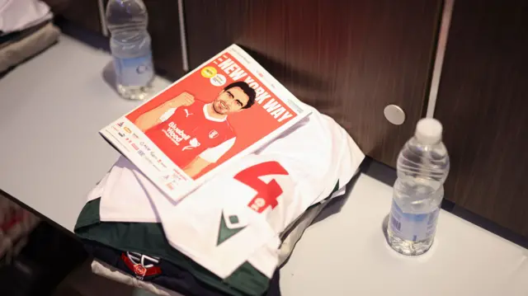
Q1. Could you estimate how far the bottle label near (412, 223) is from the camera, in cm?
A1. 127.4 cm

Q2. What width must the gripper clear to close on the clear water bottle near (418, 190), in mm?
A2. 65 mm

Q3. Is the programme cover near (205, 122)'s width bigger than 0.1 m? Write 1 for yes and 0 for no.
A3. 1

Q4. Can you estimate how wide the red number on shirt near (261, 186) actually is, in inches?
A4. 2.4 in

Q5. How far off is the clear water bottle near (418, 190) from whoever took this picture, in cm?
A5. 129.1 cm

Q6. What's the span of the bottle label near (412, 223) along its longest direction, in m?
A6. 0.063 m

